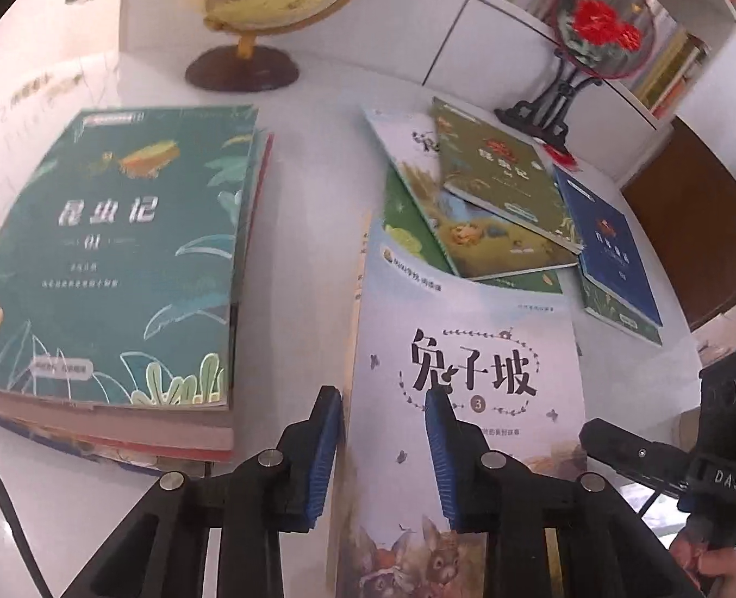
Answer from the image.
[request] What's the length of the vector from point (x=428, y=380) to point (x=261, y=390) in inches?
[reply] 3.3
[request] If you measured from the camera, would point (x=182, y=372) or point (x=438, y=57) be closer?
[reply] point (x=182, y=372)
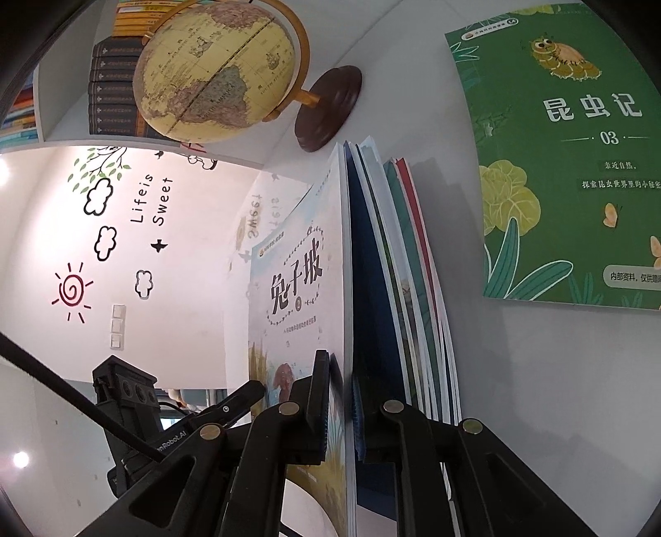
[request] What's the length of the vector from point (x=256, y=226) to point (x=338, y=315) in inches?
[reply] 15.2
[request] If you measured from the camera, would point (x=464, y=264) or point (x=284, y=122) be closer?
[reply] point (x=464, y=264)
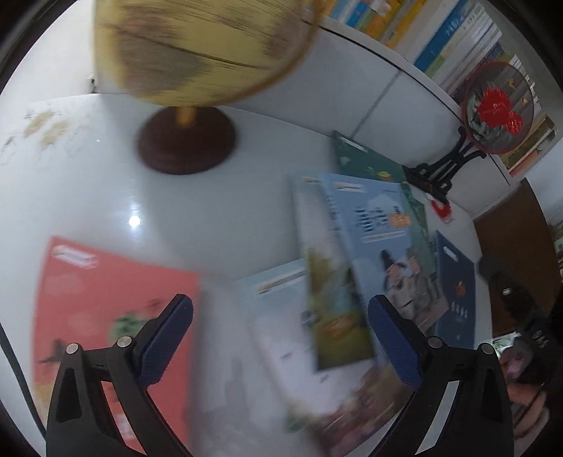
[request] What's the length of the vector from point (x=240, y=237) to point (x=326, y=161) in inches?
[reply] 7.1
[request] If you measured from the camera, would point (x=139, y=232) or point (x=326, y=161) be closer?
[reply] point (x=139, y=232)
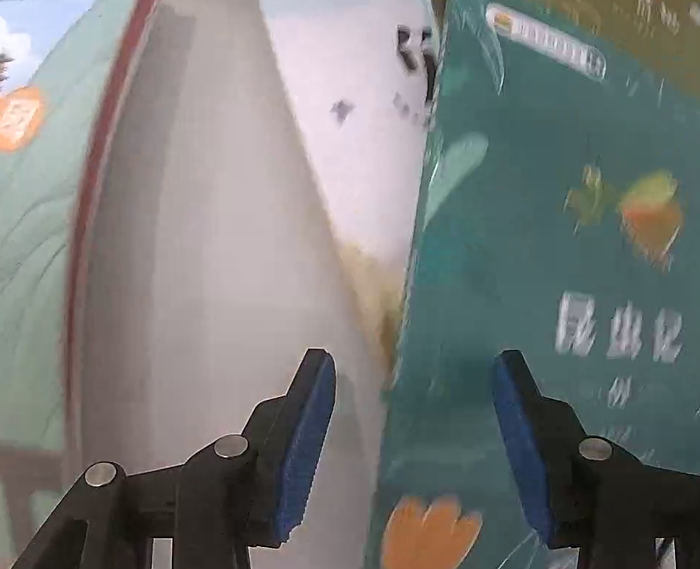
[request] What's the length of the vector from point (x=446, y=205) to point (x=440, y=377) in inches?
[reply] 1.9
